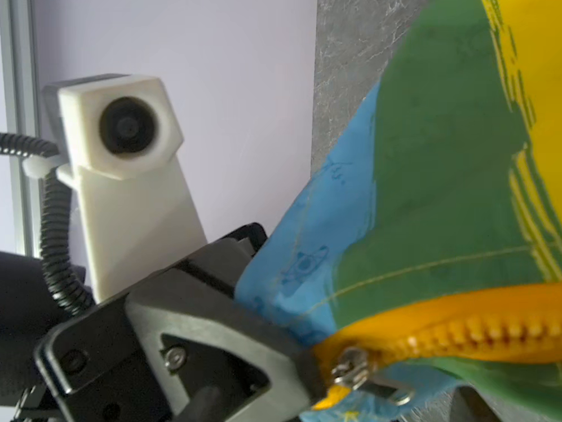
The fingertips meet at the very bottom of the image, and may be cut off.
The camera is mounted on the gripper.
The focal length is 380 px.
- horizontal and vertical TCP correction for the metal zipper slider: Right 0.006 meters and up 0.005 meters
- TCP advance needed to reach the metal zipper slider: 0.006 meters
